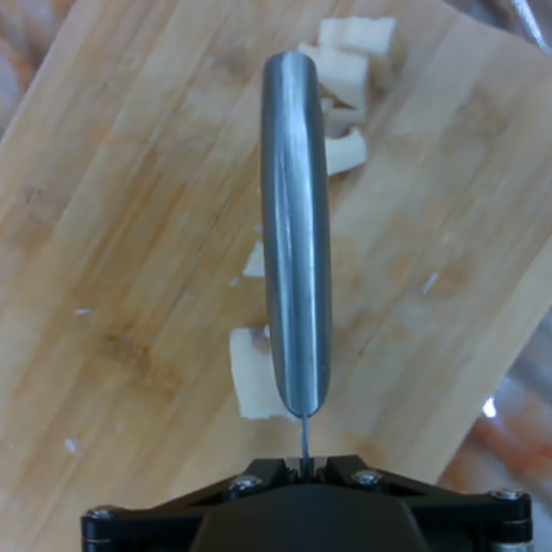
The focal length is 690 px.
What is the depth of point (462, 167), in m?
0.290
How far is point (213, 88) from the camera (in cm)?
29.1
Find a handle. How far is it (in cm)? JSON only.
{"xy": [292, 138], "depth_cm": 15.9}
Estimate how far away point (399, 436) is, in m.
0.305
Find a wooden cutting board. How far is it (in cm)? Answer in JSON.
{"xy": [49, 408], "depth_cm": 31.1}
